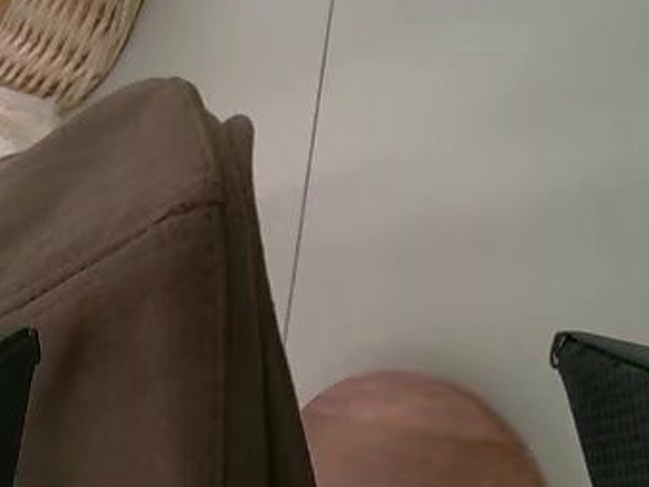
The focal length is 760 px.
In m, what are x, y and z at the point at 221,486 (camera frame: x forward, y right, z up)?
(0.094, -0.013, -0.031)

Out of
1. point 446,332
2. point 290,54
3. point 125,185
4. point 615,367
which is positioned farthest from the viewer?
point 290,54

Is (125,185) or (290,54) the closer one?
(125,185)

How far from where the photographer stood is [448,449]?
300 millimetres

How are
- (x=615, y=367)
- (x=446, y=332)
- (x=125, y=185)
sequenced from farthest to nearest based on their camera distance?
1. (x=446, y=332)
2. (x=125, y=185)
3. (x=615, y=367)

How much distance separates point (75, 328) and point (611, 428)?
0.248ft

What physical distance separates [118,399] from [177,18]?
0.432 meters

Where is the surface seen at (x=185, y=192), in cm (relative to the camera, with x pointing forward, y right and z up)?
(11.2, -2.1, 0.8)

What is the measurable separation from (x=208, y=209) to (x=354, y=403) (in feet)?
0.775

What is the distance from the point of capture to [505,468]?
286 millimetres

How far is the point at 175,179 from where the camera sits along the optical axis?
0.378 feet

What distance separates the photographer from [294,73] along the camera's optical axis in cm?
42.2

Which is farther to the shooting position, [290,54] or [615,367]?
[290,54]

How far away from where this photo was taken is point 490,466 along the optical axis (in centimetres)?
28.9

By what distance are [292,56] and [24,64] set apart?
0.190 m

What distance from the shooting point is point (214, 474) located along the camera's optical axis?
0.095m

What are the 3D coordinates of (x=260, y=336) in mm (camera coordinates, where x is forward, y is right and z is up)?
(108, -9, -13)

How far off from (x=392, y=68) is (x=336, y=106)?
0.034 metres

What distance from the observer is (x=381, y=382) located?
1.070 ft

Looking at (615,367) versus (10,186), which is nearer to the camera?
(615,367)

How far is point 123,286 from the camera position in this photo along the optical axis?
11.0cm

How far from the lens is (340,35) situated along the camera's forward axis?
0.408 m

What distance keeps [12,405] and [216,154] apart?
0.157 ft
